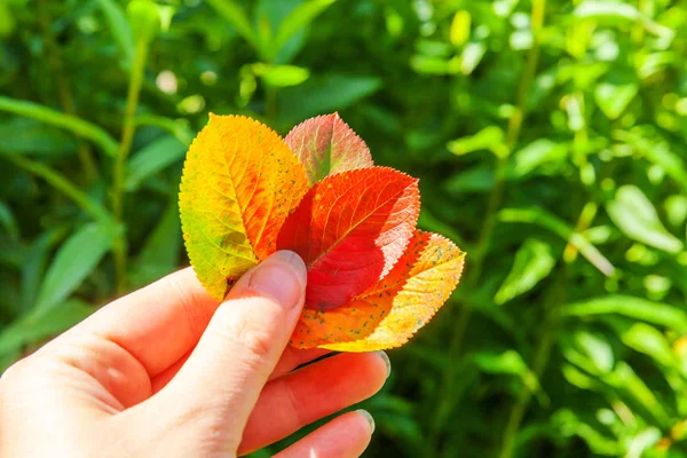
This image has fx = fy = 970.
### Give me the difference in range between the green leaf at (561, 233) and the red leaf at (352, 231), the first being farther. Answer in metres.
0.193 m

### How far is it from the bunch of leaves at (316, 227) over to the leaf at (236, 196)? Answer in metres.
0.032 m

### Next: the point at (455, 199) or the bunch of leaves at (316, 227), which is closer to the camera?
the bunch of leaves at (316, 227)

